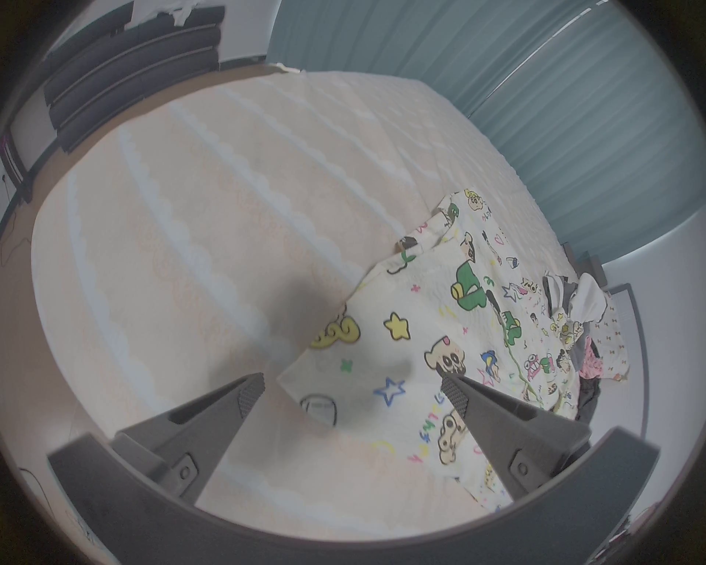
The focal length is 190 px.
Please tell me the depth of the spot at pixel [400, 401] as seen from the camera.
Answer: It's 127 millimeters away.
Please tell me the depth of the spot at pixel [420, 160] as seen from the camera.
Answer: It's 263 millimeters away.
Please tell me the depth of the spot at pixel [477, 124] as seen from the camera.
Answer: It's 831 millimeters away.
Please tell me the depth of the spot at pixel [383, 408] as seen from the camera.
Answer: It's 122 millimeters away.
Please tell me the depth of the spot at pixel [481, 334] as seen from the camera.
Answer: It's 168 millimeters away.
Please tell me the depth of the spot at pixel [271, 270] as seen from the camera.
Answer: It's 127 millimeters away.
